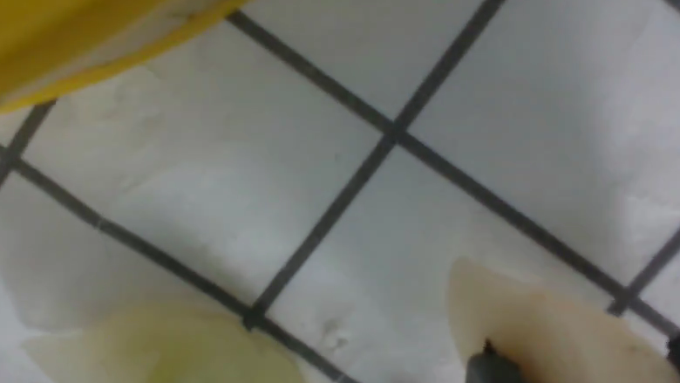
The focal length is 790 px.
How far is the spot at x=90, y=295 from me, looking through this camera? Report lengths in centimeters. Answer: About 13.0 cm.
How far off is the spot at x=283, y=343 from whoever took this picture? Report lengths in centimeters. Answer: I'd say 13.3 cm.
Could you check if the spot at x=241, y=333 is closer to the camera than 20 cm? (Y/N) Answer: Y.
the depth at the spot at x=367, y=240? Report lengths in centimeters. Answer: Estimated at 12.9 cm.
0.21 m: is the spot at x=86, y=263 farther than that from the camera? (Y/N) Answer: N.
